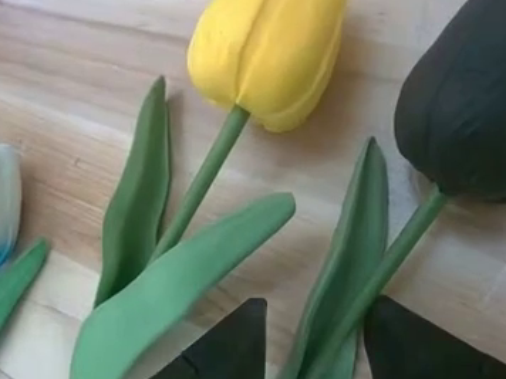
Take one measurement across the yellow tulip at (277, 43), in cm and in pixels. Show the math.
True size ≈ 3.1 cm
Edges: (199, 17), (334, 62)
Size in pixels = √((334 − 199)² + (62 − 17)²) = 142 px
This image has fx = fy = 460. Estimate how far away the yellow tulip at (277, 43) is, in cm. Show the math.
Distance = focal length × true size ÷ size in pixels = 460 × 3.1 ÷ 142 = 10.0 cm
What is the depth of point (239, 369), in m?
0.070
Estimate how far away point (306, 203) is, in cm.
11.2
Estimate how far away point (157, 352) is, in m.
0.122
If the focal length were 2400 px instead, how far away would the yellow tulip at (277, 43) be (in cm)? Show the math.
Distance = focal length × true size ÷ size in pixels = 2400 × 3.1 ÷ 142 = 52.4 cm
